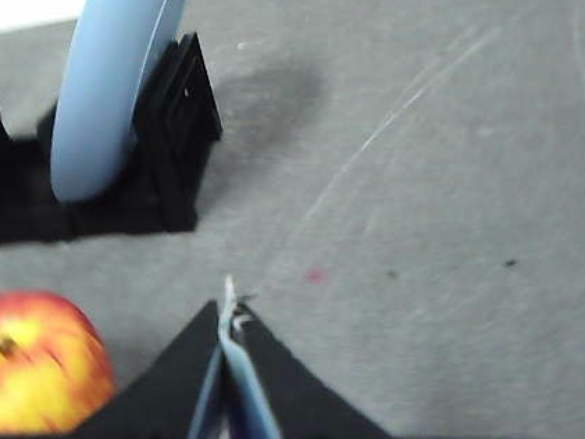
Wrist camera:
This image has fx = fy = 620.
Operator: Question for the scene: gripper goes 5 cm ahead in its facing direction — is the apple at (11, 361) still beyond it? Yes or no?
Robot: yes
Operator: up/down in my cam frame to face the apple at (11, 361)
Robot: down
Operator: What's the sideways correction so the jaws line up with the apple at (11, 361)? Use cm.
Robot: 7.7 cm to the left
